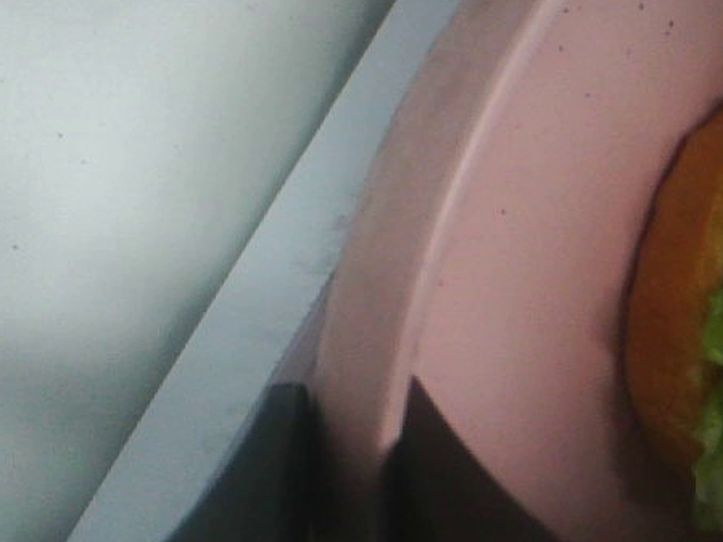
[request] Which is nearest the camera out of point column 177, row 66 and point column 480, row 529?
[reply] point column 480, row 529
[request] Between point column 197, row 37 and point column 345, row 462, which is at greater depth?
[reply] point column 197, row 37
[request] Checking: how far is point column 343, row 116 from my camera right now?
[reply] 16.3 centimetres
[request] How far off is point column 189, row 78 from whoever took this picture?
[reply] 16.6 centimetres
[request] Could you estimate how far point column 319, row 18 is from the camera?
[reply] 18.2 centimetres
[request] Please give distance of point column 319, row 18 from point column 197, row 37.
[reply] 3.1 centimetres
